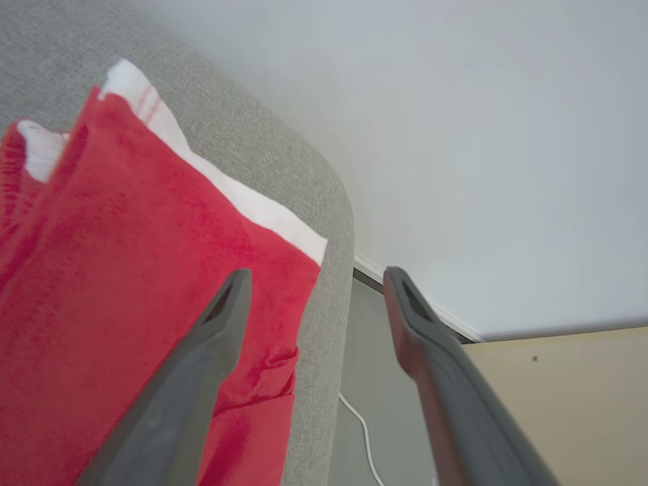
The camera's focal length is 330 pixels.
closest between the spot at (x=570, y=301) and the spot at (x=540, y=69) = The spot at (x=540, y=69)
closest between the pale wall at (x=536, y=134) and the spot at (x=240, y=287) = The spot at (x=240, y=287)
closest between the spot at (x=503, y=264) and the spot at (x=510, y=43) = The spot at (x=510, y=43)
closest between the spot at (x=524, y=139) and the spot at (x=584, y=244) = The spot at (x=524, y=139)
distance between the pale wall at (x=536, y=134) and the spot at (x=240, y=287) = 39 cm
